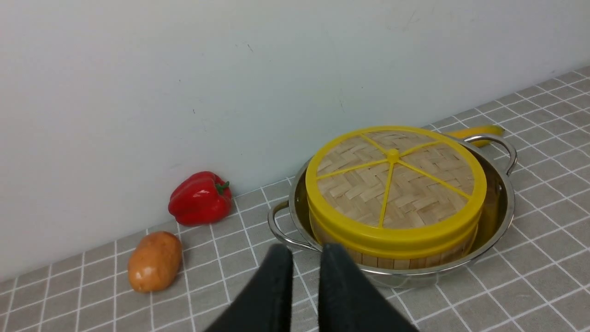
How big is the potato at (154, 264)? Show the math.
True size ~ 7.7 cm
Endpoints: (154, 232), (154, 291)
Size in the image = 291 - 232 = 59 px
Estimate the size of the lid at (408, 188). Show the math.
True size ~ 20.9 cm
Endpoints: (306, 180), (484, 194)
Size in the image = sqrt((484 - 306)**2 + (194 - 180)**2) = 179 px
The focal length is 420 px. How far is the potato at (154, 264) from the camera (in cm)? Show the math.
Depth = focal length * true size / size in the image = 420 * 7.7 / 59 = 54.8 cm
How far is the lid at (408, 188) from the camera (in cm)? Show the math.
Depth = focal length * true size / size in the image = 420 * 20.9 / 179 = 49.0 cm
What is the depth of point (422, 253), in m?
0.452
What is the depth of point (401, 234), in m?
0.445
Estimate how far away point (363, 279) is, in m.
0.094
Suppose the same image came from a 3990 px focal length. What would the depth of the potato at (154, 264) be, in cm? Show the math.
Depth = focal length * true size / size in the image = 3990 * 7.7 / 59 = 520.7 cm
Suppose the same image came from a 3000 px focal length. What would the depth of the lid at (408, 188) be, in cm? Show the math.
Depth = focal length * true size / size in the image = 3000 * 20.9 / 179 = 350.3 cm
